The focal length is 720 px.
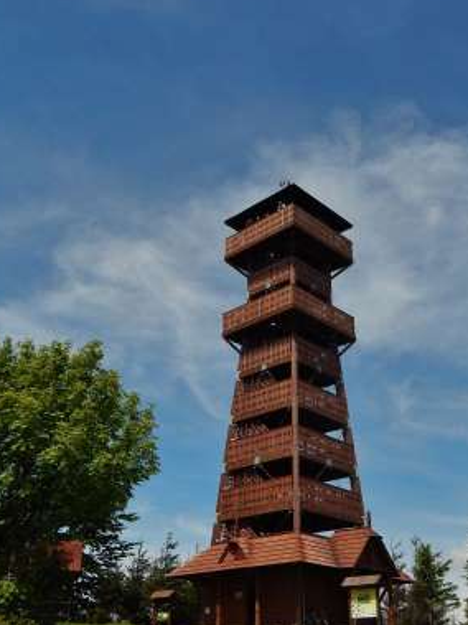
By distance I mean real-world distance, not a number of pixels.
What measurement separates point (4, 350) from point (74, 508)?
5.72 metres

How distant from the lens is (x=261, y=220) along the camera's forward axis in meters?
50.2

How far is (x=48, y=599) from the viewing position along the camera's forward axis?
22.2 meters

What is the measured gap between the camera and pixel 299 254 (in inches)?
1997

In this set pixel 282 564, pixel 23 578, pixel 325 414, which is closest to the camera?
pixel 23 578

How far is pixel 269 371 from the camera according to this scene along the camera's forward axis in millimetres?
47293

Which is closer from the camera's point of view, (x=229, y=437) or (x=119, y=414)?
(x=119, y=414)

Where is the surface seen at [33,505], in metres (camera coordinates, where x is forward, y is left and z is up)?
(21.93, 6.08, -5.88)

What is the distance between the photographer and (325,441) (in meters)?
43.4

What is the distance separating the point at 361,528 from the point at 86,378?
21.3m

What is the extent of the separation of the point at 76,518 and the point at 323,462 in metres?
23.2

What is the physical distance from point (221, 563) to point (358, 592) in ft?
33.8

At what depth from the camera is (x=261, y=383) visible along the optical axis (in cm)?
4663

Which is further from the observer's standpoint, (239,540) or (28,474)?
(239,540)

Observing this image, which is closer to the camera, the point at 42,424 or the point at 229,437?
the point at 42,424

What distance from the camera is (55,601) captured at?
75.3 feet

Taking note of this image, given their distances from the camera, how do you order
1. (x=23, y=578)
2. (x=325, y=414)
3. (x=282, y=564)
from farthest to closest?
(x=325, y=414)
(x=282, y=564)
(x=23, y=578)

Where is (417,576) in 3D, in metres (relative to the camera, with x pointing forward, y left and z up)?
(52.60, -13.65, -19.62)

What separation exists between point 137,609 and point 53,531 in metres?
31.5

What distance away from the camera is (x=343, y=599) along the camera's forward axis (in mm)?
39539

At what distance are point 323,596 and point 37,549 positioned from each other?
21720 millimetres

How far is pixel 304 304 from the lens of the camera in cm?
4602

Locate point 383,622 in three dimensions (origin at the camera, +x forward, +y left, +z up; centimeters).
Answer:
(3766, -794, -1651)
